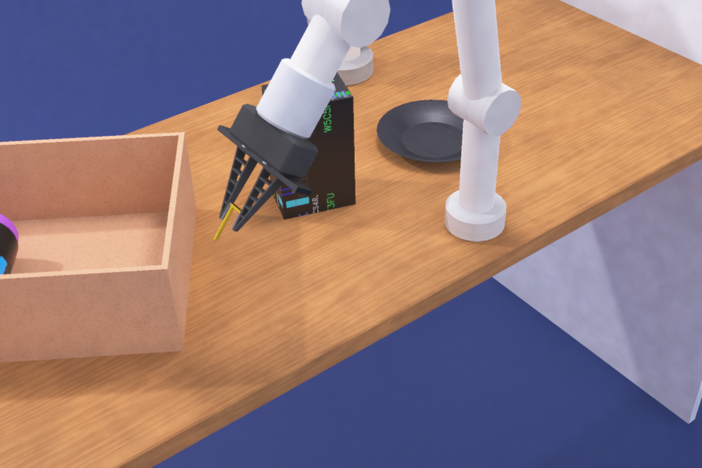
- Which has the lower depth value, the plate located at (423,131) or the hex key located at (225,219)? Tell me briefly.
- The hex key.
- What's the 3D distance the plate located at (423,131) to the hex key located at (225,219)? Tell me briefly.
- About 0.50 metres apart.
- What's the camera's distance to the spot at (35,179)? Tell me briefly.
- The camera is 1.19 metres from the spot at (35,179).
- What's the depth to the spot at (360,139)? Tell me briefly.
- 1.37 metres or so.
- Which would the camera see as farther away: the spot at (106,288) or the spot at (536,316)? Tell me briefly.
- The spot at (536,316) is the more distant one.
